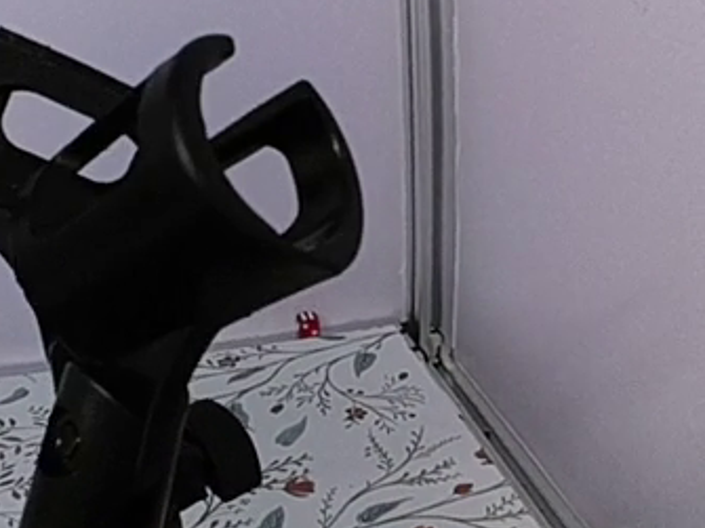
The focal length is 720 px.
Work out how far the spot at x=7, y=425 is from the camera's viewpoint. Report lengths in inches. 16.3
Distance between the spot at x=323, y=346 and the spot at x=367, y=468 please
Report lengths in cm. 14.3
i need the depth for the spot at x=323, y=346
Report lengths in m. 0.512
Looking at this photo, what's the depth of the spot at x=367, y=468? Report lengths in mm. 382
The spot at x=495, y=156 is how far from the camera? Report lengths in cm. 46.3
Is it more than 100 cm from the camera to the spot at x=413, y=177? no
